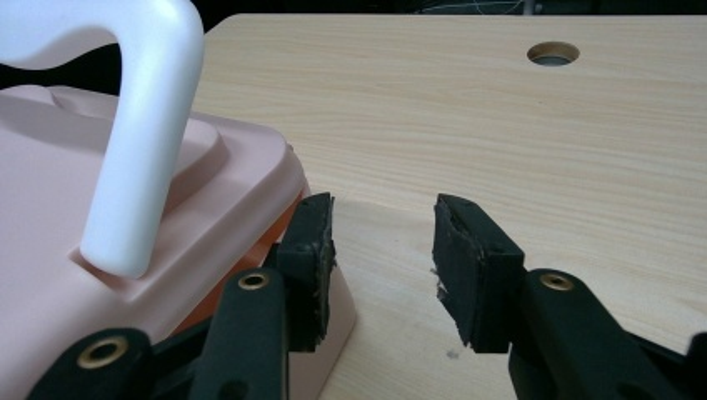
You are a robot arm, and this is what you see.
The photo places the point at (x=499, y=180) at a depth of 11.4 inches.
The camera is separated from the point at (x=199, y=257) by 4.5 inches.
The scene depth at the point at (x=84, y=239) is 4.0 inches.
For the point at (x=49, y=172) versus the point at (x=542, y=189), closer to the camera is the point at (x=49, y=172).
The direct distance between the point at (x=607, y=269) and the point at (x=49, y=172) works out to 11.8 inches.
The estimated distance from the point at (x=542, y=189) to the point at (x=84, y=239) is 11.2 inches.
Looking through the camera, the point at (x=426, y=277) is about 9.9 inches away.
